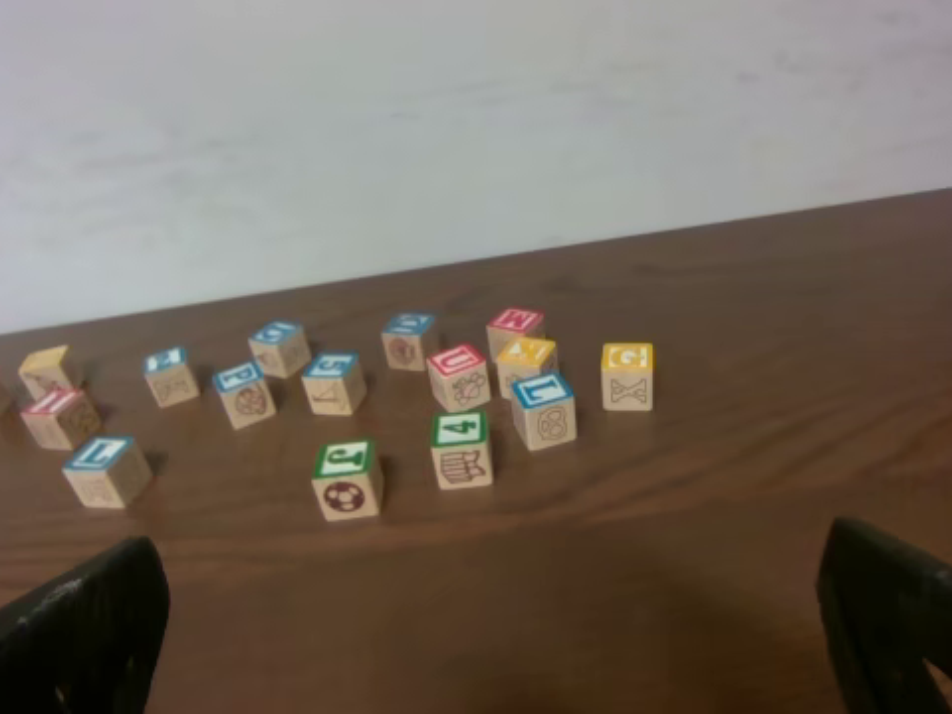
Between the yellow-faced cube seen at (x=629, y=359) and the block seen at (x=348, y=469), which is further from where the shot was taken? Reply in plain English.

The yellow-faced cube.

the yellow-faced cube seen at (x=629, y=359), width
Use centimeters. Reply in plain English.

roughly 2.9 cm

